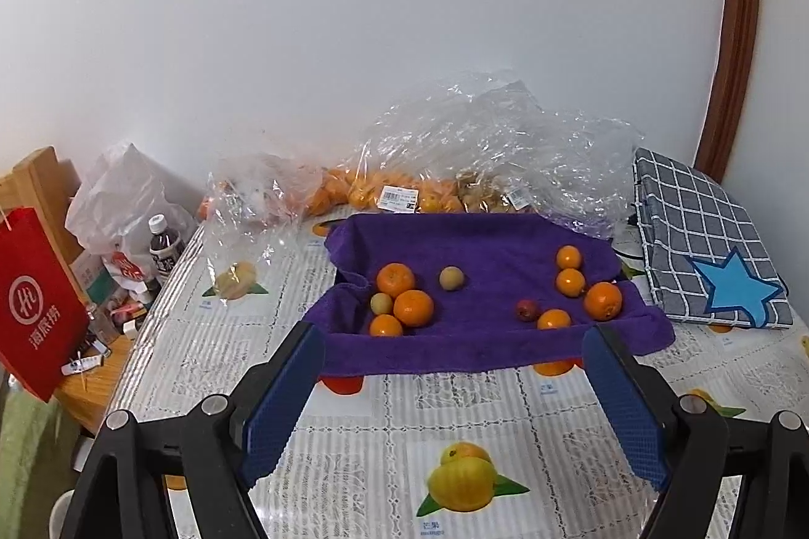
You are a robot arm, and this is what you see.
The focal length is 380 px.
In reality, the glossy round orange at (413, 307) is 3.9 cm wide.
Comparing how far the small yellow fruit at (451, 279) and the purple cloth at (506, 254) are from the camera, the farther is the purple cloth.
